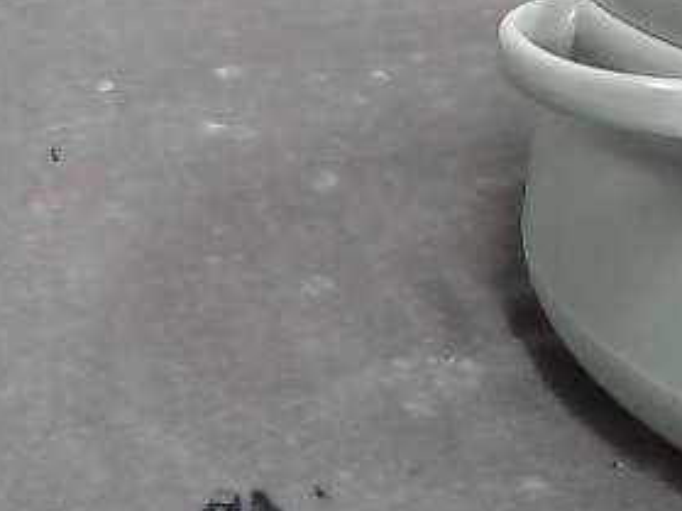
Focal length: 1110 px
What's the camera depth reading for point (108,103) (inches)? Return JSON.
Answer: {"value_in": 22.1}
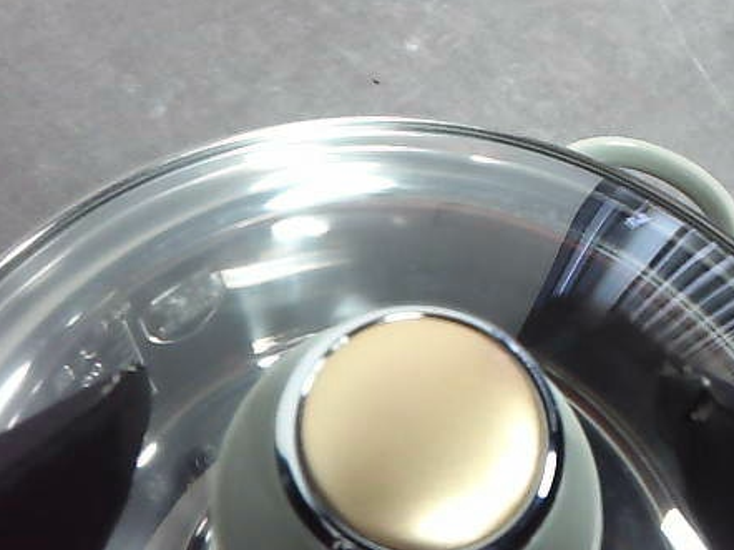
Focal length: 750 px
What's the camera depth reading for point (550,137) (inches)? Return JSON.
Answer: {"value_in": 16.4}
